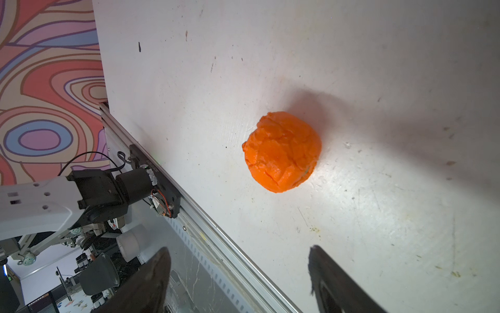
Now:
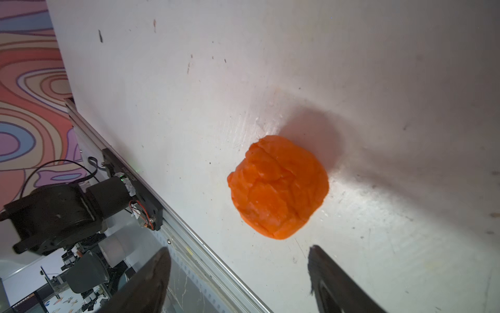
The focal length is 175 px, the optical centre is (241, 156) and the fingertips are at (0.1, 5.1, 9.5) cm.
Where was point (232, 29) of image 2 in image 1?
[248, 34]
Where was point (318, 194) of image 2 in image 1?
[312, 150]
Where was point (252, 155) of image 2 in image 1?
[262, 123]
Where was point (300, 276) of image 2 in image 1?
[303, 247]
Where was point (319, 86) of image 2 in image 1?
[314, 73]
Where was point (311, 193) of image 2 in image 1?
[306, 148]
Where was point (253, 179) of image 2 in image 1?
[262, 137]
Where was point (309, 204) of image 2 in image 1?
[304, 156]
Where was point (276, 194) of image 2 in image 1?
[279, 147]
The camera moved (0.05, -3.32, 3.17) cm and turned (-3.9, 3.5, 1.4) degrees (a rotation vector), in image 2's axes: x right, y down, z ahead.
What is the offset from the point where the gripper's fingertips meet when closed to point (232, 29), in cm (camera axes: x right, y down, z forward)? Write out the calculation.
In image 1: (248, 34)
Lens distortion: small, but non-square pixels can throw off triangulation
Estimated depth ≈ 13.0 cm
Right of the camera ≈ -0.7 cm
Down from the camera ≈ -8.8 cm
Offset = (right, down, depth) - fingertips = (-0.7, -8.8, 13.0) - (0.1, 5.1, 9.5) = (-0.8, -13.9, 3.5) cm
If I closed now, would that point be between the fingertips? no
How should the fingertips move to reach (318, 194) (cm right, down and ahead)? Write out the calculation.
In image 1: (312, 150)
Lens distortion: small
With the camera's turn undone = (312, 150) rotated by (3.9, -3.5, -1.4) degrees = (300, 137)
Shift in y = 137 - 194 = -57 px
Pixels from centre = 137 - 156 = -19 px
Depth = (focal length · move down - pixels from centre · move ahead) / shift = (175 · (-3.32) - (-19) · 3.17) / (-57) = (-581 - (-60.23)) / (-57) = -520.77 / (-57) = 9.1 cm
Right of the camera = (x - centre x) · depth / focal length = (318 - 241) · 9.1 / 175 = 4.0 cm
Down from the camera = (y - centre y) · depth / focal length = (194 - 156) · 9.1 / 175 = 2.0 cm
Offset = (right, down, depth) - fingertips = (4.0, 2.0, 9.1) - (0.1, 5.1, 9.5) = (3.9, -3.1, -0.4) cm
If I closed now, would that point be between the fingertips? no
